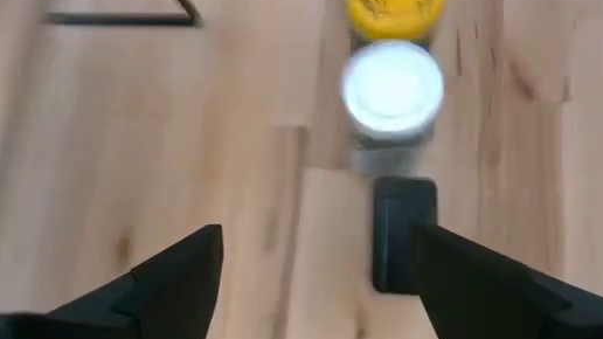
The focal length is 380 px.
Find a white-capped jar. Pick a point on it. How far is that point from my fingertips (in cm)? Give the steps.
Where the fingertips would meet: at (317, 244), depth: about 11.0 cm
White-capped jar: at (392, 78), depth: about 17.8 cm
Forward = object depth - fingertip depth = 17.8 - 11.0 = 6.8 cm
Right of the fingertips: about 4.2 cm
Down from the fingertips: about -6.6 cm
Straight-line distance = sqrt(forward^2 + right^2 + down^2) = sqrt(6.8^2 + 4.2^2 + (-6.6)^2) = 10.4 cm
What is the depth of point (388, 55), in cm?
18.1
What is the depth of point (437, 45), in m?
0.289
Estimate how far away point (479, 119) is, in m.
0.272
